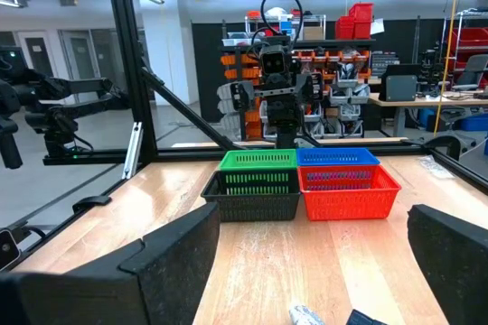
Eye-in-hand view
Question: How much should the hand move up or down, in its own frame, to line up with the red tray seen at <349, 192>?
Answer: Down by 13.3 cm

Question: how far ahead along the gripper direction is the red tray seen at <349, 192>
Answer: 29.2 cm

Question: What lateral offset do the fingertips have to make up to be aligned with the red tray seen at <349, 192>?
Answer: Right by 8.4 cm

